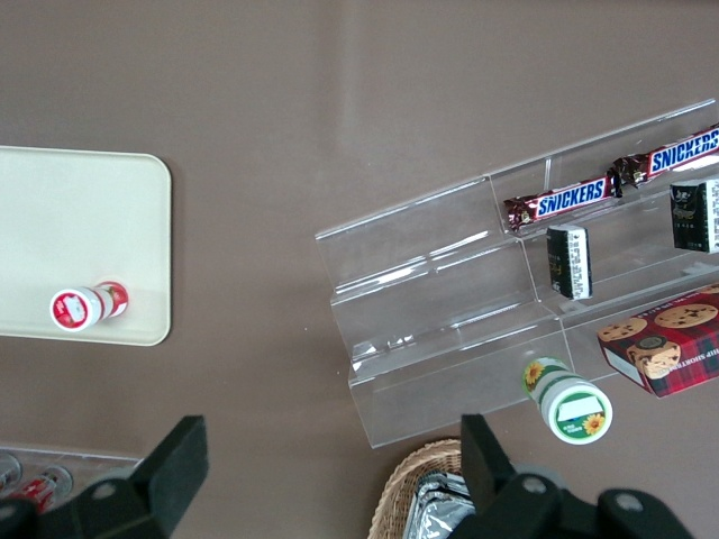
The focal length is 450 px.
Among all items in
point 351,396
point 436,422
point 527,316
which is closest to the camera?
point 436,422

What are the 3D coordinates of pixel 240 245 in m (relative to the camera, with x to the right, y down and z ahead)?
(-0.168, -0.028, 0.596)

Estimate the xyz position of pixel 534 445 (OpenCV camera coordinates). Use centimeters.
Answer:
(23.2, 24.8, 62.1)

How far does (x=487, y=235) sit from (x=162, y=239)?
43.0 centimetres

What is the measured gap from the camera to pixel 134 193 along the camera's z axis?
59.3 centimetres

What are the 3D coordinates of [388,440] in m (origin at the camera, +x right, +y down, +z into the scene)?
(0.025, 0.198, 0.504)

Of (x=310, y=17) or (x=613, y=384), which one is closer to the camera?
(x=310, y=17)

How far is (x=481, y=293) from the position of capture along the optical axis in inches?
23.36

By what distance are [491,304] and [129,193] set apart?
1.648 ft

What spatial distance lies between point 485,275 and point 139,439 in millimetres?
543

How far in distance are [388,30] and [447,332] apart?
1.277 ft

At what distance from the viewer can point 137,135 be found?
58.4cm

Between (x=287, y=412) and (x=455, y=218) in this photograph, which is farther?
(x=287, y=412)

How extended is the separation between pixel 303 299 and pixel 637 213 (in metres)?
0.44

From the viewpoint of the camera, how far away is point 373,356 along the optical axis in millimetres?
588

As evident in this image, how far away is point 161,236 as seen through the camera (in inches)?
23.59

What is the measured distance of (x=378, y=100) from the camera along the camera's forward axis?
563 mm

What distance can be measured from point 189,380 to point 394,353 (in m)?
0.29

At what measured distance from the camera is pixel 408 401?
533 millimetres

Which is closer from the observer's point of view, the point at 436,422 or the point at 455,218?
the point at 436,422

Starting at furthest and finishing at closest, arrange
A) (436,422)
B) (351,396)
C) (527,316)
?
(351,396)
(527,316)
(436,422)

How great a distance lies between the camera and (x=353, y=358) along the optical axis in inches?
23.38

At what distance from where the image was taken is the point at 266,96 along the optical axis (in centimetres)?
56.7
